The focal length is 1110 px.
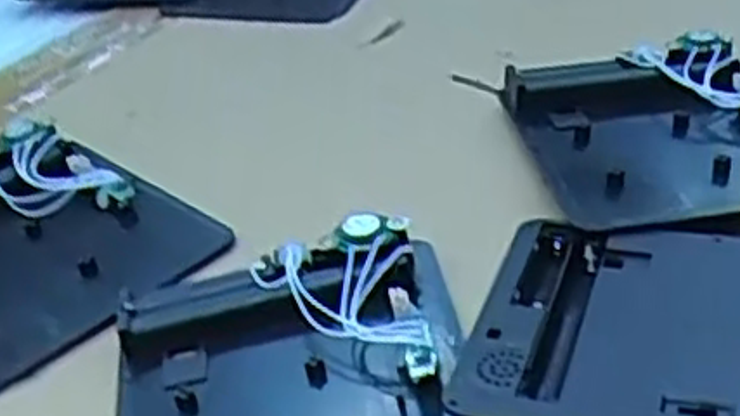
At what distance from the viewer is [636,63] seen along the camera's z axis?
1.556ft

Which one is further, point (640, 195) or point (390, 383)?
point (640, 195)

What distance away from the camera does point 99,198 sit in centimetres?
46.2

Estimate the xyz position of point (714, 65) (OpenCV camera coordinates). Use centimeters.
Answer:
(14.5, -6.0, 45.9)

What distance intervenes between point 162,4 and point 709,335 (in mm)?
446

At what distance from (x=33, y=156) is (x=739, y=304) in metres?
0.30

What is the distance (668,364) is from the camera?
0.30m

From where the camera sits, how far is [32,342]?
1.304 ft

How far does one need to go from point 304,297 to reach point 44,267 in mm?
120

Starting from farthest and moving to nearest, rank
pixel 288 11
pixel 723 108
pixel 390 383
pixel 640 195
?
pixel 288 11 > pixel 723 108 > pixel 640 195 > pixel 390 383

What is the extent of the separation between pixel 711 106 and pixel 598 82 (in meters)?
0.05

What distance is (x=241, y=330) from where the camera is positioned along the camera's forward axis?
0.38 meters

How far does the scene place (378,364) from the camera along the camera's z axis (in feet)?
1.17

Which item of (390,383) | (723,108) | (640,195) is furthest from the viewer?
(723,108)

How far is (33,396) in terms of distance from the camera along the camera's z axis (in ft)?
1.23

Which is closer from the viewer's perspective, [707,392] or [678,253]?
[707,392]

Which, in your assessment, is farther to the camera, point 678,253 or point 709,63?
point 709,63

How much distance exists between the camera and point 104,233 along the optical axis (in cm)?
45.6

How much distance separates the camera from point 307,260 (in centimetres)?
38.3

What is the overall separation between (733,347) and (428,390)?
0.09 m

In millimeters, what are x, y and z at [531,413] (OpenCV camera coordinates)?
(42, 54, 288)

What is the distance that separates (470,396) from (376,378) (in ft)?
0.20

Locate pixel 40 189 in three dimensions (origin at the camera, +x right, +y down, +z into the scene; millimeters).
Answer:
(-133, -7, 470)
